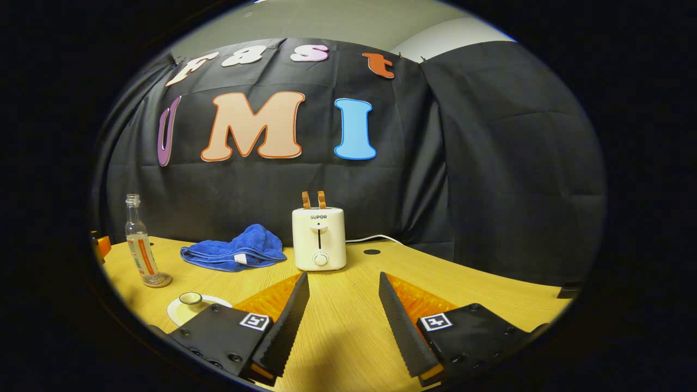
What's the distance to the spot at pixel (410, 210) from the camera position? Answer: Roughly 685 millimeters
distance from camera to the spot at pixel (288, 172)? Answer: Roughly 598 millimeters
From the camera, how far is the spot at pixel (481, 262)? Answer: Roughly 500 millimeters
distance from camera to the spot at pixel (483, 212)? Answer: Roughly 515 millimeters
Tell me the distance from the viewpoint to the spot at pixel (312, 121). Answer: Roughly 612 millimeters
